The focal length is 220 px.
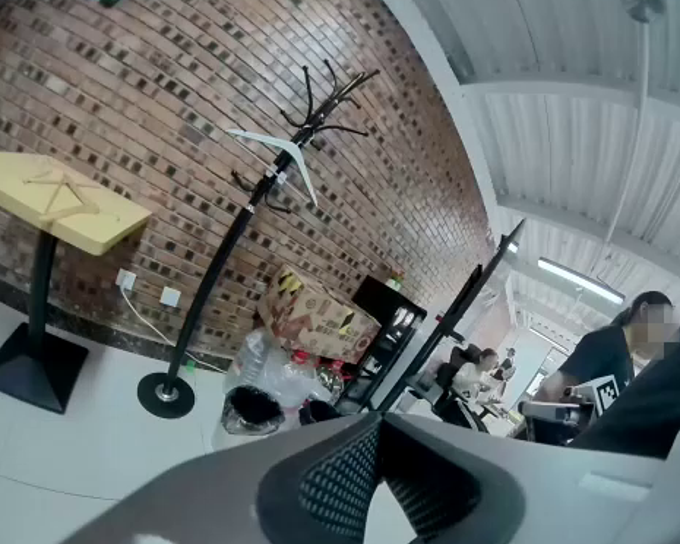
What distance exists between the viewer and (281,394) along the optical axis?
992 millimetres

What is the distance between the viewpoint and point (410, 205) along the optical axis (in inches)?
64.03

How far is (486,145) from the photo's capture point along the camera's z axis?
1.956 meters

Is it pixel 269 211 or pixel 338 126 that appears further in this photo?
pixel 269 211

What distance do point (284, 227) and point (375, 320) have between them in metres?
0.771

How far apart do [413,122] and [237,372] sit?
6.322 ft

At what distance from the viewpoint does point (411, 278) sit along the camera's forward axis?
6.407 feet

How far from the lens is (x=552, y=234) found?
216.4 centimetres

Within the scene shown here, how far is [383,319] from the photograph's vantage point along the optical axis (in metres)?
1.379

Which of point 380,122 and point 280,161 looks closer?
point 280,161

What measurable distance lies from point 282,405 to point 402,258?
1396 mm

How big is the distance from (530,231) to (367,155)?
2.812 meters

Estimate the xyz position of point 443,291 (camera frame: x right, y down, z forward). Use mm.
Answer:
(1193, 209, 2354)

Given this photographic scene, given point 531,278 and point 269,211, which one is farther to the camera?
point 531,278

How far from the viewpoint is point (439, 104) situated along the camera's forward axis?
1.392 meters

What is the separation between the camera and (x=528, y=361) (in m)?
3.904

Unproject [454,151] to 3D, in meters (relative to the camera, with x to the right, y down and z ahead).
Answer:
(0.923, -1.065, 1.641)

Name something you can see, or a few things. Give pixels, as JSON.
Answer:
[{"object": "white hanger", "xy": [281, 152]}]
